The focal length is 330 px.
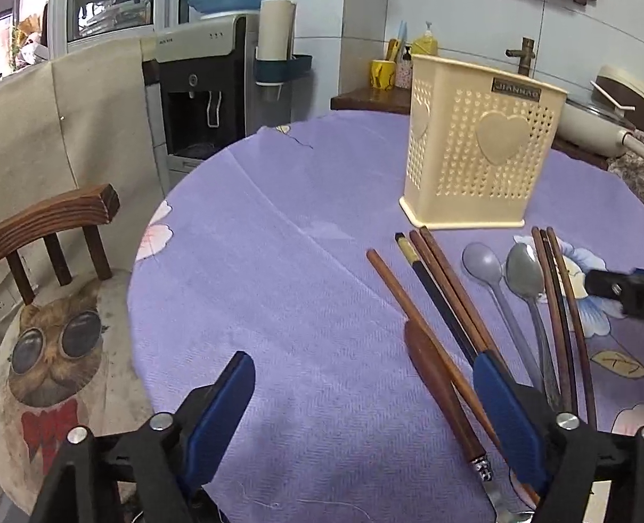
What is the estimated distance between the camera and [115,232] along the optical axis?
0.867 meters

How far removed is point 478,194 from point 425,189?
54mm

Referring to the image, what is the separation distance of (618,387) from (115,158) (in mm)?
1107

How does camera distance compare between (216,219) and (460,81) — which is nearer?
(460,81)

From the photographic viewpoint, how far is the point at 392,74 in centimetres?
100.7

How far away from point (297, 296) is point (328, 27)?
90.4 centimetres

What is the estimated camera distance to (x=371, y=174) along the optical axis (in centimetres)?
38.6

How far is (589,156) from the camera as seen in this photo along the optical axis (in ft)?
1.988

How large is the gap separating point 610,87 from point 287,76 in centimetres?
99.8

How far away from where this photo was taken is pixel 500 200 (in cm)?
28.2

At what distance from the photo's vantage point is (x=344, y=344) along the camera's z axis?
7.58 inches

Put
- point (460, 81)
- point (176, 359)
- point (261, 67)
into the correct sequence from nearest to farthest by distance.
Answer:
point (176, 359) → point (460, 81) → point (261, 67)

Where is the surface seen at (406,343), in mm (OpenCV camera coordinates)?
(50, 50, 189)

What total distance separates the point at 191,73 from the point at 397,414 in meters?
0.926

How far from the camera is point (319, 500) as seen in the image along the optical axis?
119mm

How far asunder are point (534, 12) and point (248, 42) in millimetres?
998

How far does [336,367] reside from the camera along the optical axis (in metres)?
0.179

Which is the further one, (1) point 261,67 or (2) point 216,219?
(1) point 261,67

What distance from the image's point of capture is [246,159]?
427 mm

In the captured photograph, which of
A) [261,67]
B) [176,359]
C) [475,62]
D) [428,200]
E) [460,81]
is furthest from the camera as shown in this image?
[475,62]

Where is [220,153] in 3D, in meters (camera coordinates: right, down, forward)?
(-0.155, -0.159, 0.456)

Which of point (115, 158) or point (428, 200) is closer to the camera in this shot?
point (428, 200)

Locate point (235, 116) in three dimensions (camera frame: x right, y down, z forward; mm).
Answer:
(-235, -376, 780)
